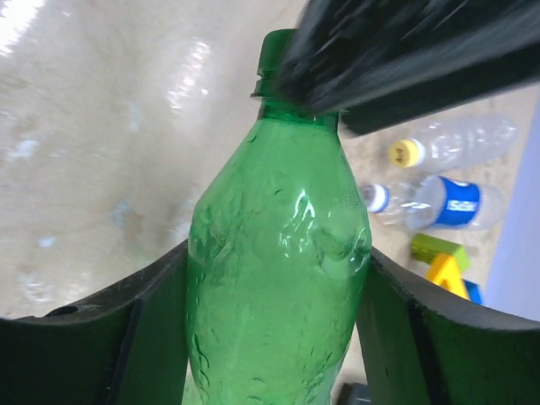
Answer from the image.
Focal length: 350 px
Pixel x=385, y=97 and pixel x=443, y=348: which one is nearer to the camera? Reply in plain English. Pretty sure it's pixel x=443, y=348.
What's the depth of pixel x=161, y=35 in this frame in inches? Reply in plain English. The camera is 10.2 inches from pixel x=161, y=35.
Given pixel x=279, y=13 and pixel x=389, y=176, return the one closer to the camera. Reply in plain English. Pixel x=279, y=13.
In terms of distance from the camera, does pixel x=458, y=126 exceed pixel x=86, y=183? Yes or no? Yes.
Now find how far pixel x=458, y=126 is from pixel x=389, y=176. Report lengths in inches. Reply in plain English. Approximately 3.7 inches.
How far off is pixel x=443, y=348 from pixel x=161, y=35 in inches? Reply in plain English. 10.7 inches
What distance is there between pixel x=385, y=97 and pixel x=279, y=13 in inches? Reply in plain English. Roughly 9.5 inches.
